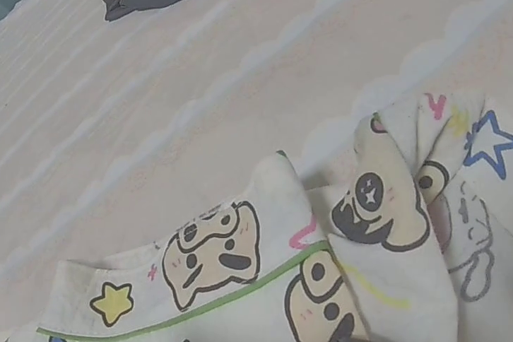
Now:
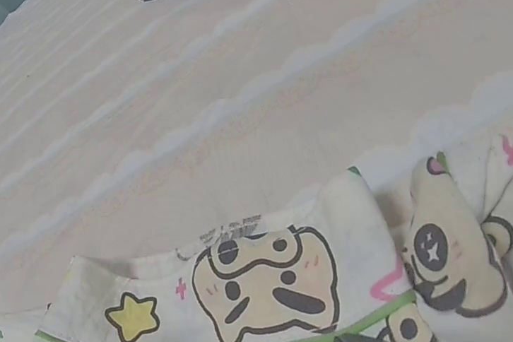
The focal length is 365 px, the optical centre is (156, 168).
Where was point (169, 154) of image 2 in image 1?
[150, 155]
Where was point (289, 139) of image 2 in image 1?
[252, 126]
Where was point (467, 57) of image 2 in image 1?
[395, 35]
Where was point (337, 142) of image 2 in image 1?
[292, 122]
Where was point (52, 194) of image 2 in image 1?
[47, 208]
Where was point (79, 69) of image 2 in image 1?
[56, 92]
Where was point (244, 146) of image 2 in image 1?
[214, 138]
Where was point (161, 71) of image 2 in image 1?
[133, 84]
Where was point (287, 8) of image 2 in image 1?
[239, 14]
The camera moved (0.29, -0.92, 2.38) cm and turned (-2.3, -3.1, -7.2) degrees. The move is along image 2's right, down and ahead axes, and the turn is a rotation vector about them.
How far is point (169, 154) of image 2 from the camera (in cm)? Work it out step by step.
In image 1: (150, 155)
Lens distortion: small
With the camera's turn undone = (150, 155) rotated by (2.3, 3.1, 7.2) degrees = (172, 141)
Parallax in y = 141 - 154 = -13 px
Pixels from centre = 141 - 168 = -27 px
Depth = (focal length · move down - pixels from centre · move ahead) / parallax = (365 · (-0.92) - (-27) · 2.38) / (-13) = (-335.8 - (-64.26)) / (-13) = -271.54 / (-13) = 20.9 cm
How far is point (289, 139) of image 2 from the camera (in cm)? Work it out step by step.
In image 1: (252, 126)
Lens distortion: small
With the camera's turn undone = (252, 126) rotated by (2.3, 3.1, 7.2) degrees = (279, 124)
Parallax in y = 124 - 139 = -15 px
Pixels from centre = 124 - 168 = -44 px
Depth = (focal length · move down - pixels from centre · move ahead) / parallax = (365 · (-0.92) - (-44) · 2.38) / (-15) = (-335.8 - (-104.72)) / (-15) = -231.08 / (-15) = 15.4 cm
